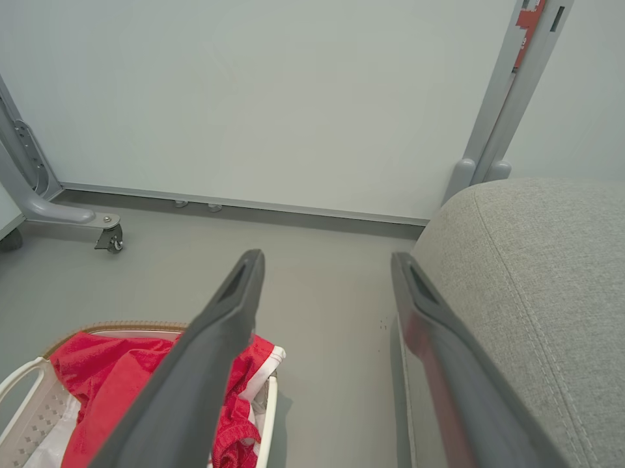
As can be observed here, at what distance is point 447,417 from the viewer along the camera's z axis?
0.215ft

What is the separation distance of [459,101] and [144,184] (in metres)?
0.698

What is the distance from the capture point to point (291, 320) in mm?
602

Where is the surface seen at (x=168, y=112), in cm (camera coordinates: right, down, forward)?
(-28.7, -24.3, 63.8)

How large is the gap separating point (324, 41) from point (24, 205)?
695 millimetres

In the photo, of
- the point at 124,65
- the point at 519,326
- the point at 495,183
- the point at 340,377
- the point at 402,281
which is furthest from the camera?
the point at 124,65

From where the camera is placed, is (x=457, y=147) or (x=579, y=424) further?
(x=457, y=147)

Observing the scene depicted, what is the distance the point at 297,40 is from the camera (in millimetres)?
530

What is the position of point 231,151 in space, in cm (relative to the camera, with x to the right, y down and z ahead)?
(-17.1, -17.3, 67.6)

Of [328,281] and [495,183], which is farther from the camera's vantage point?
[328,281]

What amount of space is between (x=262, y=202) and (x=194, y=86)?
0.274m

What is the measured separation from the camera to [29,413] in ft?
1.182

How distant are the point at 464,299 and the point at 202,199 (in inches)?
25.15

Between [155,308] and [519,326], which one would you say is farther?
[155,308]

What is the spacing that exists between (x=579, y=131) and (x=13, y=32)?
1.059 meters

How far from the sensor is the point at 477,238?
320 millimetres

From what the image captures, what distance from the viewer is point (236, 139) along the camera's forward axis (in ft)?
2.155

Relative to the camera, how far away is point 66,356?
367 mm

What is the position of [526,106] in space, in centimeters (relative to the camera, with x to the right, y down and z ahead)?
(37.7, -22.4, 55.2)

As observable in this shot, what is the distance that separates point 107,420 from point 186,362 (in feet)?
1.177

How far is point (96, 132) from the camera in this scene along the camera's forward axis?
0.685 metres

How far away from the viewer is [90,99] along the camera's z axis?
2.088ft

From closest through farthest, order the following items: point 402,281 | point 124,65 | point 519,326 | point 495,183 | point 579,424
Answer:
point 402,281 < point 579,424 < point 519,326 < point 495,183 < point 124,65
